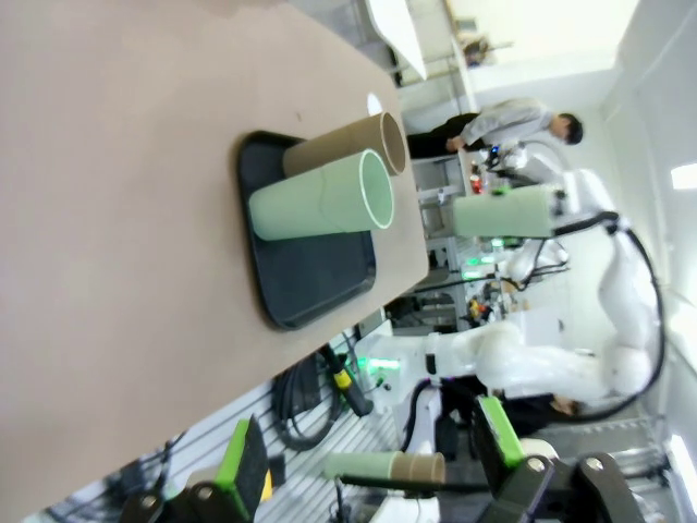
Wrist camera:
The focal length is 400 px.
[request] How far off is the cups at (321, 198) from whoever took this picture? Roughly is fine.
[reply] 41 cm
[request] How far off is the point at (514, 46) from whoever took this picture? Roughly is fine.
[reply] 382 cm
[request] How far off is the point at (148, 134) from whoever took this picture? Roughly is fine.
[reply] 34 cm
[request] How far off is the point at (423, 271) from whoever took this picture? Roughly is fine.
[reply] 106 cm
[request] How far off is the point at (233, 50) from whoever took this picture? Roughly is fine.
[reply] 46 cm
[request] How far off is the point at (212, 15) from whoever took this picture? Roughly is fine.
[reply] 43 cm
